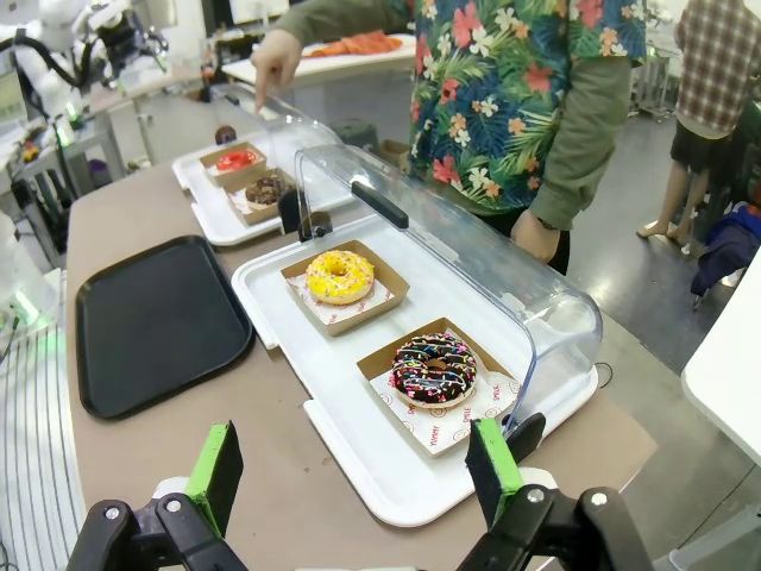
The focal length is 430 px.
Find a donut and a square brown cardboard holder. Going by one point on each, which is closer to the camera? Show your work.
Donut: at (434, 368), depth ≈ 45.7 cm
Square brown cardboard holder: at (387, 276), depth ≈ 60.4 cm
Compare the depths: 45.7 < 60.4
Closer: donut
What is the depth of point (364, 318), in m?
0.56
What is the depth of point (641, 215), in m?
2.16
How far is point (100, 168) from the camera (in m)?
2.72
